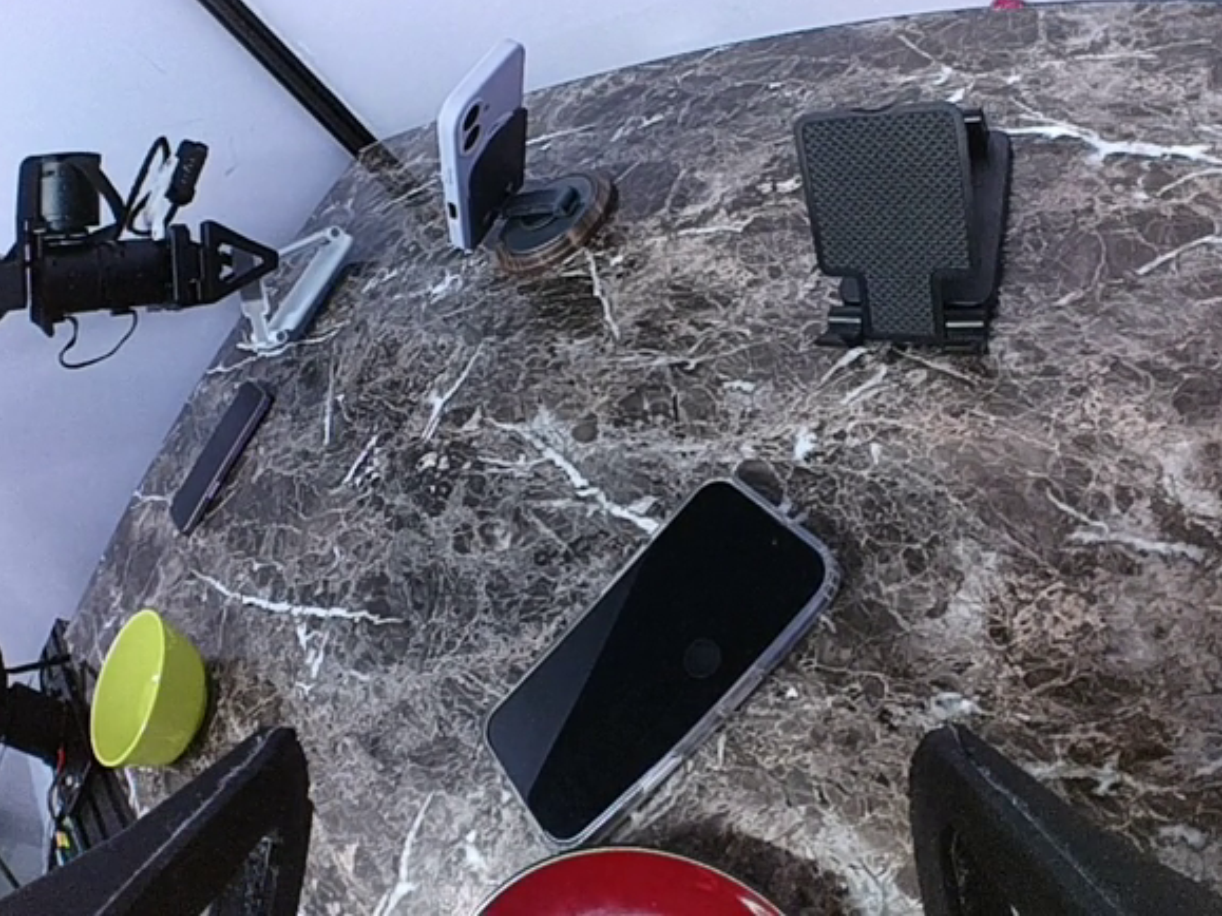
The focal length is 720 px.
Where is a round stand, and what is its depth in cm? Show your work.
Pixel: (539, 235)
Edges: (495, 248), (615, 195)
Apparent size = sqrt((615 - 495)^2 + (248 - 195)^2) = 131 px
Physical size: about 8.9 cm
Distance = focal length * physical size / apparent size = 720 * 8.9 / 131 = 48.9 cm
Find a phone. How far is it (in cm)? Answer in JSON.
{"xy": [727, 587], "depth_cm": 25.6}
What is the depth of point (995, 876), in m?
0.069
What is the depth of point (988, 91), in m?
0.331
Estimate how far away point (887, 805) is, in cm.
19.2
